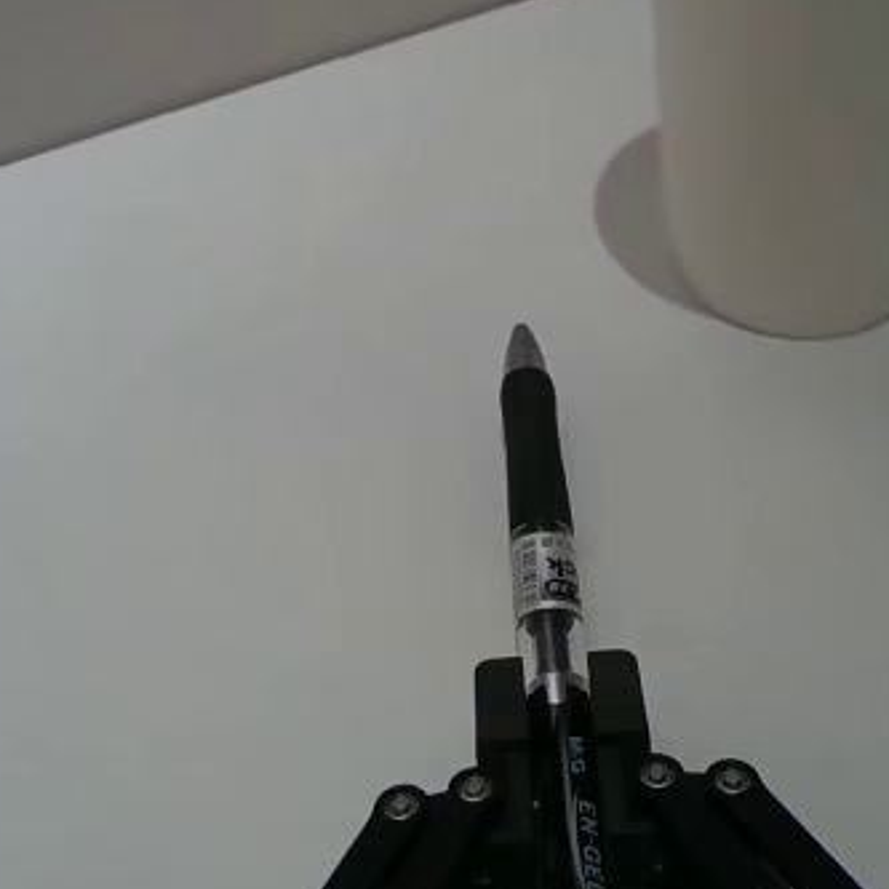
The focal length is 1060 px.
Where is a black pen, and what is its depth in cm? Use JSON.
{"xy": [540, 505], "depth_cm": 19.0}
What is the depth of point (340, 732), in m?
0.18
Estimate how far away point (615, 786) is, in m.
0.15
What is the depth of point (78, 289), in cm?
26.4
